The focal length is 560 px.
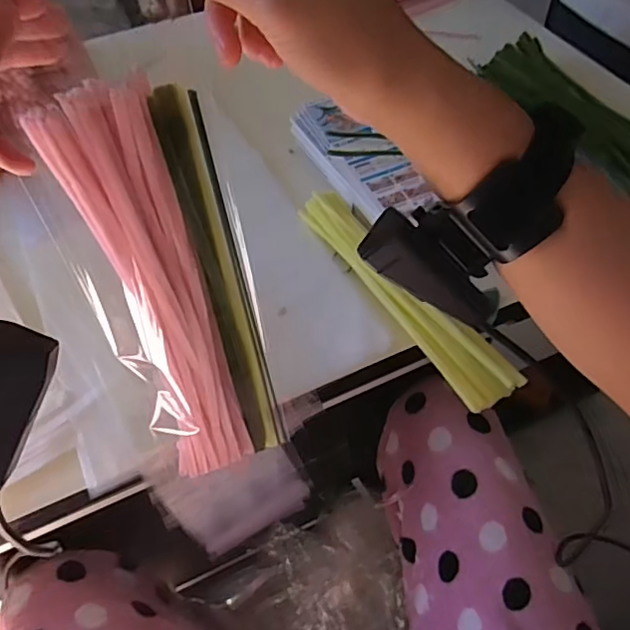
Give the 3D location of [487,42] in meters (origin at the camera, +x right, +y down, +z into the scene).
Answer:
(0.275, -0.433, 0.885)

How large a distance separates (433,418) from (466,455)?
5.3cm

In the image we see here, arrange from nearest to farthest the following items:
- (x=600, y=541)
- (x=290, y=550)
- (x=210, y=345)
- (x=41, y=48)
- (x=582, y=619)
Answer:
(x=41, y=48)
(x=210, y=345)
(x=582, y=619)
(x=600, y=541)
(x=290, y=550)

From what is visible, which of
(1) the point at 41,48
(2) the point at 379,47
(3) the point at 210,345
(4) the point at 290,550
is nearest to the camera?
(2) the point at 379,47

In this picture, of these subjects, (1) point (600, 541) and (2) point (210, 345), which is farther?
(1) point (600, 541)

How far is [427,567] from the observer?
546 mm

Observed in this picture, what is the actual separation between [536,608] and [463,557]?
0.235 feet

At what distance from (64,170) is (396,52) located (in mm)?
157

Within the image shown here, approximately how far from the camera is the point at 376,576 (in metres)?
0.79

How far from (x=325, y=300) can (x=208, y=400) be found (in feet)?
0.81

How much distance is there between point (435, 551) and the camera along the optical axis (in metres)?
0.54

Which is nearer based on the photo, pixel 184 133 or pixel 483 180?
pixel 483 180

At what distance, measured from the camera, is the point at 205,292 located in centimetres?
33.2

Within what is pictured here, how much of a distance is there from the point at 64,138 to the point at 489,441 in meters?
0.49

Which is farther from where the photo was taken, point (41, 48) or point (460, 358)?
point (460, 358)

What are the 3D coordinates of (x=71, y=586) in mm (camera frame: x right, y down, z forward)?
(-231, 257, 527)

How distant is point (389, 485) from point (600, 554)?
0.835 ft

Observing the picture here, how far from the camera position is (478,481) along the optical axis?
21.35 inches

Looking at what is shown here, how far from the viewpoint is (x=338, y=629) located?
0.74 meters

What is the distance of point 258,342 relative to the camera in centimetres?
38.7

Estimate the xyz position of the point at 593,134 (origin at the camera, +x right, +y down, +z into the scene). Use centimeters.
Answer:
(34.0, -22.1, 68.0)

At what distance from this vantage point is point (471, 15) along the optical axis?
939 millimetres

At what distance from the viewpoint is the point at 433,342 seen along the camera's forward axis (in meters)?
0.52
